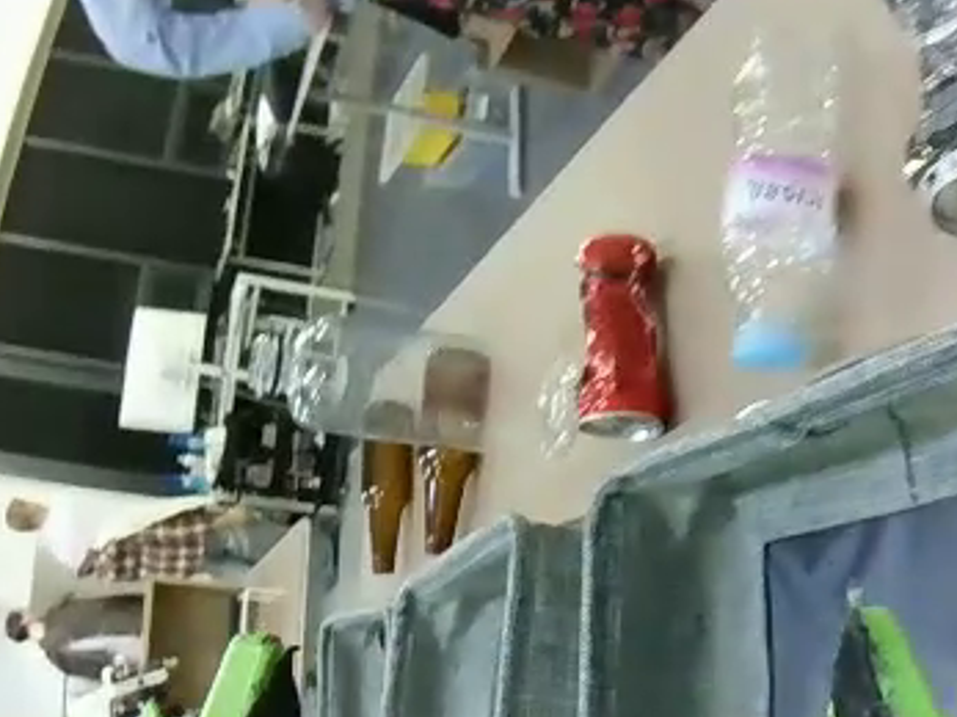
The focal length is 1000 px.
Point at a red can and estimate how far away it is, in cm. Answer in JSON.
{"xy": [624, 384], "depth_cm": 57.8}
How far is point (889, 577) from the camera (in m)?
0.39
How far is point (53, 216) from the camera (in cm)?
498.9
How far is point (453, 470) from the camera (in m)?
0.89
